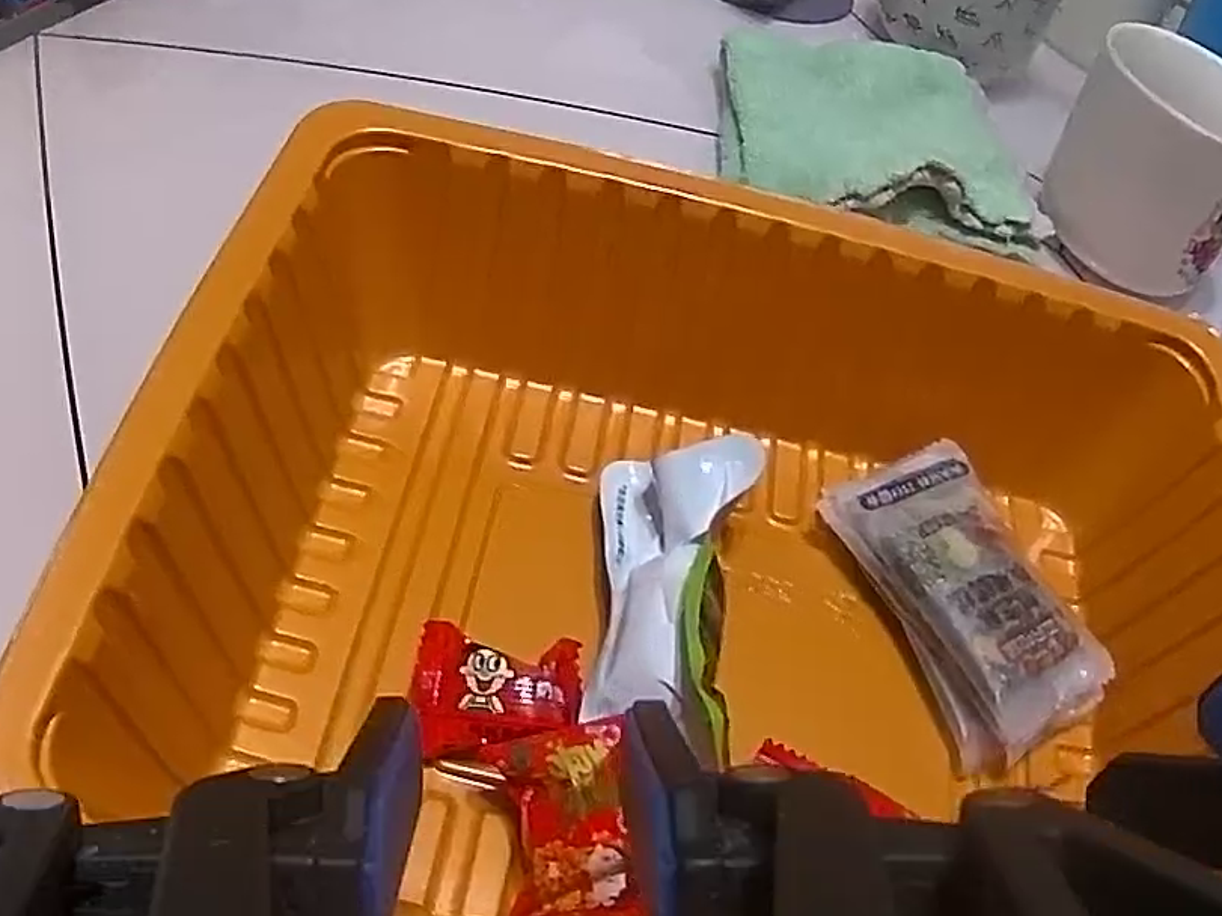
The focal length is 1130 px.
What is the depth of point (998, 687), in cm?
25.4
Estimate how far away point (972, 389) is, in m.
0.306
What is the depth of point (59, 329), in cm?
32.1
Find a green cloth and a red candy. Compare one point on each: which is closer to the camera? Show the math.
Green cloth: at (861, 125), depth ≈ 39.8 cm
Red candy: at (476, 696), depth ≈ 24.4 cm
Compare the depths: 24.4 < 39.8
Answer: red candy
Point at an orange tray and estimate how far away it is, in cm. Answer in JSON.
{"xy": [368, 439], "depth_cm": 30.5}
